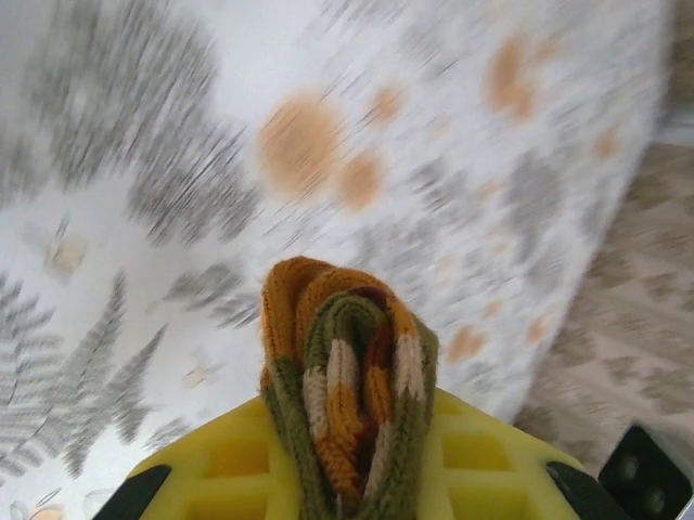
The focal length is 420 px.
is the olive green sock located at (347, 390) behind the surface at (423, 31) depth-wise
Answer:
nope
